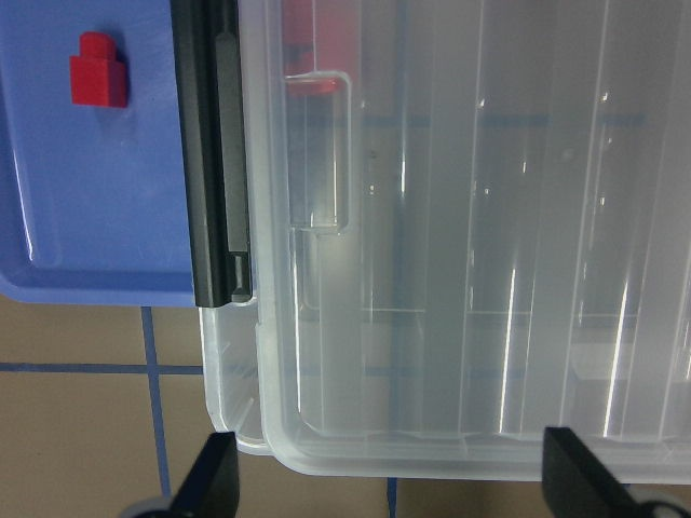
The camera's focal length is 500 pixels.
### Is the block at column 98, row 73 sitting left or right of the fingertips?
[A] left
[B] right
A

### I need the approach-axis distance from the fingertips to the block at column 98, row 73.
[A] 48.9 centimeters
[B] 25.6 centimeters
B

